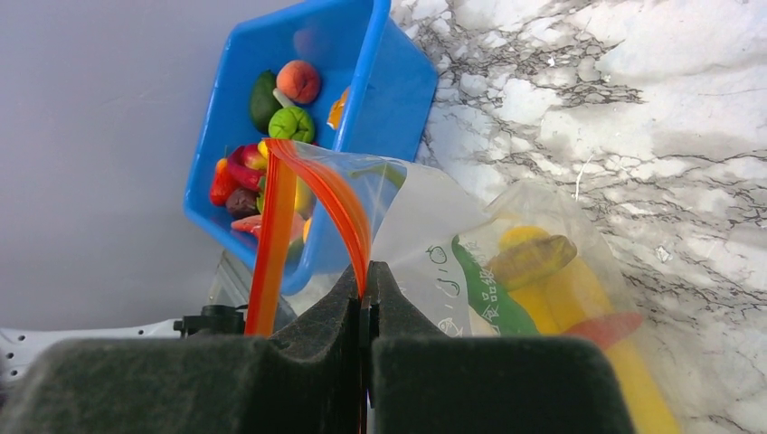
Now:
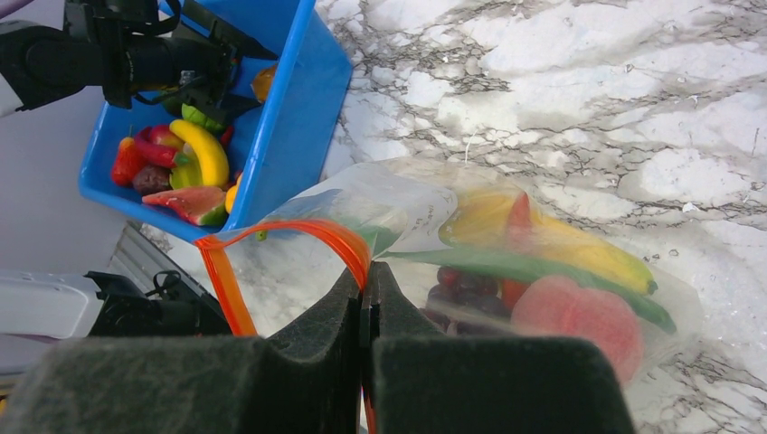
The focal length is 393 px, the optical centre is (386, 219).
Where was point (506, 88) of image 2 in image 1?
[635, 98]
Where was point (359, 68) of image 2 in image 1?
[446, 76]
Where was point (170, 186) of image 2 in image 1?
[257, 210]
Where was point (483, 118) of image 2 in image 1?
[602, 140]
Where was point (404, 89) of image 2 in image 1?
[499, 101]
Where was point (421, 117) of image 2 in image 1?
[519, 137]
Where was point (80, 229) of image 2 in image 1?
[190, 241]
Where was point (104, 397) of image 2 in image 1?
on the gripper
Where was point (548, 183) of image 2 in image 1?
[699, 234]
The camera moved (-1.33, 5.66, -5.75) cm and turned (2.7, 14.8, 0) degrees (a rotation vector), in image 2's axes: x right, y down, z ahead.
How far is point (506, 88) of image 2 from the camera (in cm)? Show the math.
In image 1: (635, 98)
Lens distortion: small
Corrected for the turn = (635, 98) rotated by (-2.7, -14.8, 0) degrees = (508, 131)
Shift in y = 131 - 88 = 43 px
Pixels from centre = 131 - 219 = -88 px
Depth = (focal length · move down - pixels from centre · move ahead) / shift = (393 · 5.66 - (-88) · (-5.75)) / 43 = (2224.38 - 506) / 43 = 1718.38 / 43 = 40.0 cm
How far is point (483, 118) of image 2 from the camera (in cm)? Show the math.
In image 1: (602, 140)
Lens distortion: small
Corrected for the turn = (602, 140) rotated by (-2.7, -14.8, 0) degrees = (483, 166)
Shift in y = 166 - 118 = 48 px
Pixels from centre = 166 - 219 = -53 px
Depth = (focal length · move down - pixels from centre · move ahead) / shift = (393 · 5.66 - (-53) · (-5.75)) / 48 = (2224.38 - 304.75) / 48 = 1919.63 / 48 = 40.0 cm
